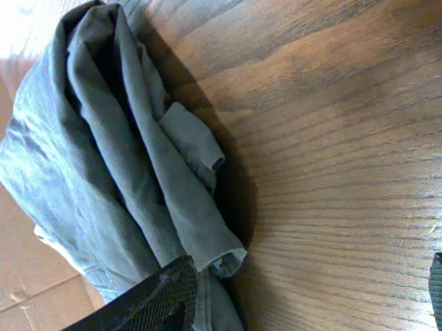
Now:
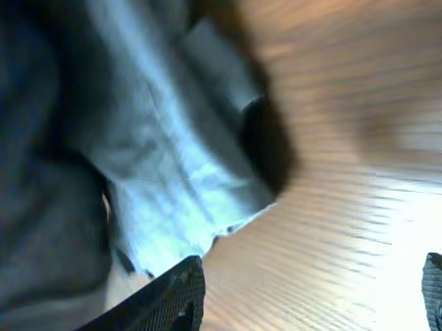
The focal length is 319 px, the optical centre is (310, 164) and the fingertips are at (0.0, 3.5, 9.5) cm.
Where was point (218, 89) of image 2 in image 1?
[190, 154]
